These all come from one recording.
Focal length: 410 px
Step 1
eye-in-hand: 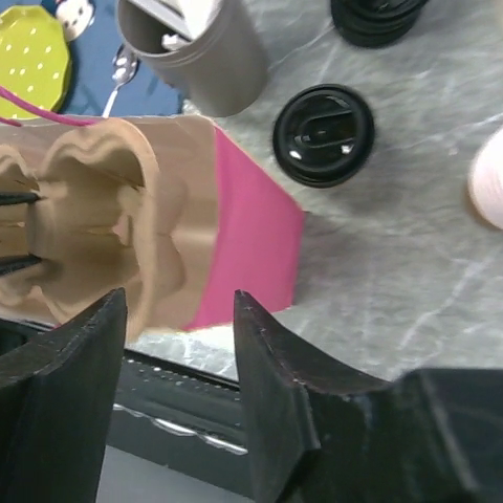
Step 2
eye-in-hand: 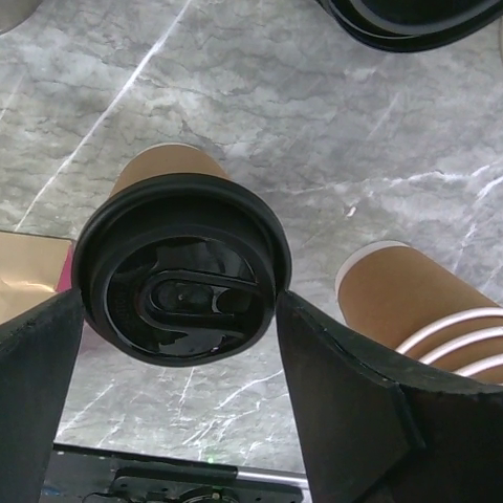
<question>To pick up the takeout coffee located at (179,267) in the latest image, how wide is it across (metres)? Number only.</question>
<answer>0.078</answer>
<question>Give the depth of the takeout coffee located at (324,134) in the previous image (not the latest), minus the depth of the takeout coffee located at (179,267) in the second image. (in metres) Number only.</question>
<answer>0.207</answer>
